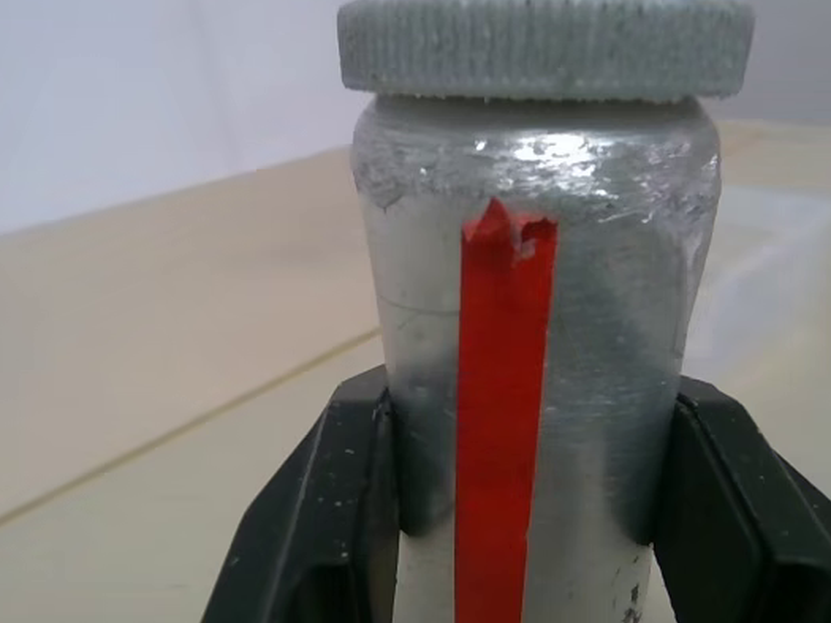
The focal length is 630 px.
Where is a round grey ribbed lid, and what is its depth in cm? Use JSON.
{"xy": [543, 46], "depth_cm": 5.8}
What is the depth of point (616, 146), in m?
0.06
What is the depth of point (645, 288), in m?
0.07
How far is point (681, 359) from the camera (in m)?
0.08
